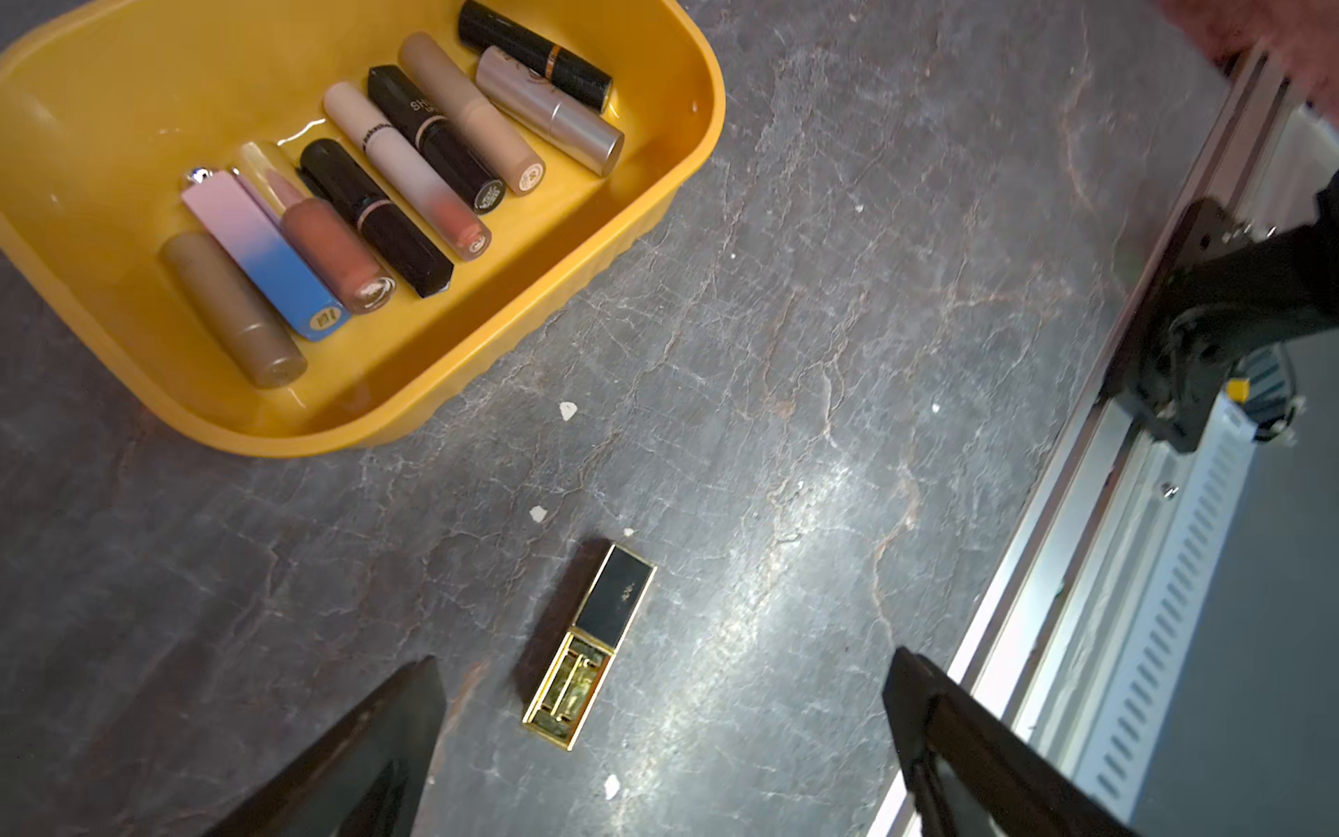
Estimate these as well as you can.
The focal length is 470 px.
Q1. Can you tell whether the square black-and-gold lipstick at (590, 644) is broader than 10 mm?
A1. yes

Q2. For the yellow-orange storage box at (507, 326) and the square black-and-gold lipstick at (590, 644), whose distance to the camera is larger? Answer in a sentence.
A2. Out of the yellow-orange storage box at (507, 326) and the square black-and-gold lipstick at (590, 644), the one further from the camera is the square black-and-gold lipstick.

